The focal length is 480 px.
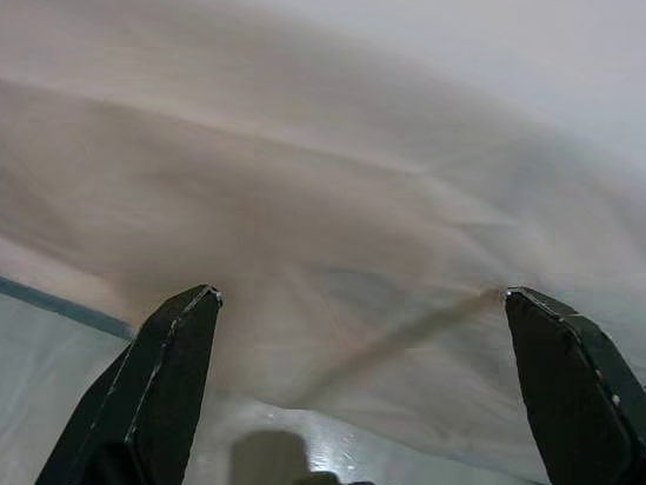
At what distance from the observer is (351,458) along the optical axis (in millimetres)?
541

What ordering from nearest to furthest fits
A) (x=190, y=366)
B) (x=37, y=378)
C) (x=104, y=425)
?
(x=104, y=425), (x=190, y=366), (x=37, y=378)

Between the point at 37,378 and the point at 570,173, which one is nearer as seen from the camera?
the point at 570,173

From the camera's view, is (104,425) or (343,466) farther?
(343,466)

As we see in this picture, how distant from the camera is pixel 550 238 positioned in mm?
107

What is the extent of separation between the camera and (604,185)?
3.76 inches

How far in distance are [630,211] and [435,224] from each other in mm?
40

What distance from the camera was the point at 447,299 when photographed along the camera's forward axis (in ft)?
0.42

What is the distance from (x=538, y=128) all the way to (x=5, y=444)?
1.847 feet

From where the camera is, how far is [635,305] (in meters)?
0.11

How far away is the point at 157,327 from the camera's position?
0.08 meters

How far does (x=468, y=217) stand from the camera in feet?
0.35

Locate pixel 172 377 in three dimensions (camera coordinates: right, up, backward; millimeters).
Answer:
(-25, -23, -80)

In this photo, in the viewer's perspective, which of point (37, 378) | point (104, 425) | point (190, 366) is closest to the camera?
point (104, 425)

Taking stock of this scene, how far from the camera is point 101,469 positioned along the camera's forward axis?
6.5 centimetres

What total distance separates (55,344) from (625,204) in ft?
1.80

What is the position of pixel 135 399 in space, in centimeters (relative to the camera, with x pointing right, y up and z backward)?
(-2.8, -2.3, -7.0)

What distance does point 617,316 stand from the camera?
0.11 m

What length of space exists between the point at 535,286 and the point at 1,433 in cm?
54.5

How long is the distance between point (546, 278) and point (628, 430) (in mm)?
50

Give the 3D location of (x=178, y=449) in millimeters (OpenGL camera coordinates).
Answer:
(-25, -36, -81)

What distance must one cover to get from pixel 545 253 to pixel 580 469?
48 millimetres
